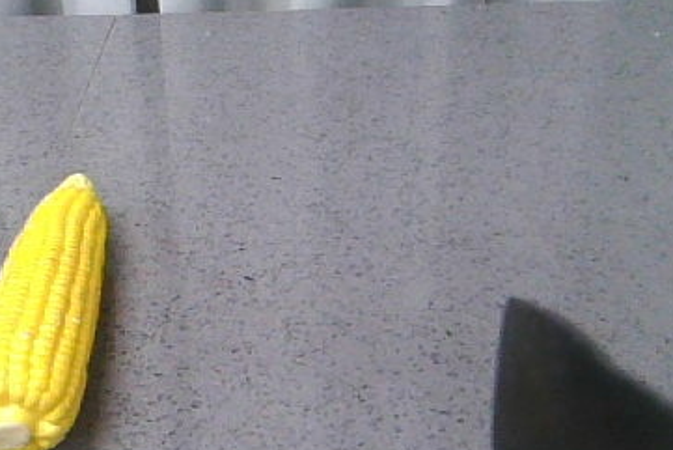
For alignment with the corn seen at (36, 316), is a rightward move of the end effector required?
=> No.
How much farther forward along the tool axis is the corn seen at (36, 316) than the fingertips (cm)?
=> Roughly 22.9 cm.
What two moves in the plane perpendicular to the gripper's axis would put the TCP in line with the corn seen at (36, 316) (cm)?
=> 7.2 cm left and 12.2 cm down.
